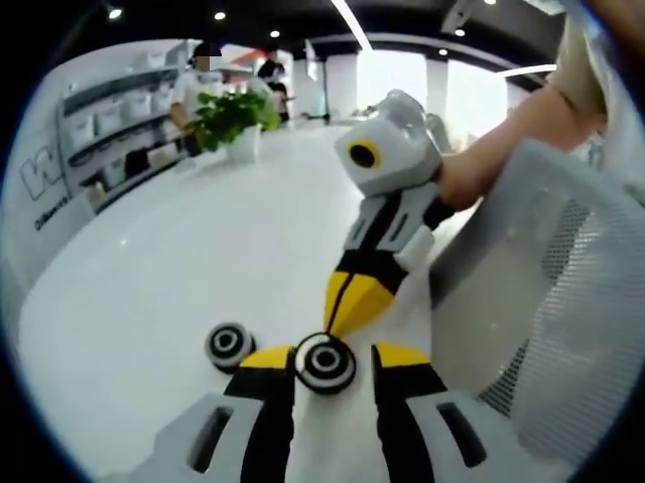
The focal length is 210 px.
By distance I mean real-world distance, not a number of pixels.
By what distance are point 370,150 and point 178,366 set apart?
249mm

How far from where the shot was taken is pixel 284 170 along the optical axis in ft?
1.837

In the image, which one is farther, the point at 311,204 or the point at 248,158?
the point at 248,158

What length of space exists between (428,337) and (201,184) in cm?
65.8

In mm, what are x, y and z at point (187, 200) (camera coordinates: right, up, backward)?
(-353, 117, -447)

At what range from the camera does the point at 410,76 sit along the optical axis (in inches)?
136.14

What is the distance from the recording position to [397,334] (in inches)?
6.70

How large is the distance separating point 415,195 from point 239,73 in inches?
140.15

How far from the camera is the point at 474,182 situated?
167mm

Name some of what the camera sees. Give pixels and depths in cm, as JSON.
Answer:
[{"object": "white table", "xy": [152, 262], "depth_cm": 25.8}, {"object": "metal wheel", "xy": [325, 365], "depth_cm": 13.2}]

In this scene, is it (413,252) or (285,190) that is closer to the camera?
(413,252)

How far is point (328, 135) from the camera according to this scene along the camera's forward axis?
1.104 m

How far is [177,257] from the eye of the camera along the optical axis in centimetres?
26.6

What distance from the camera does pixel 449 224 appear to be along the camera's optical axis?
1.047ft

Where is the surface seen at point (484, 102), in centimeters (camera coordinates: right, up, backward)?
(337.2, 315.3, -290.7)

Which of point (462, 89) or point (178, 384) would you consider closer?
point (178, 384)

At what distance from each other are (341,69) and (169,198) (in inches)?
205.18

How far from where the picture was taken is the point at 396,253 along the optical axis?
0.136m
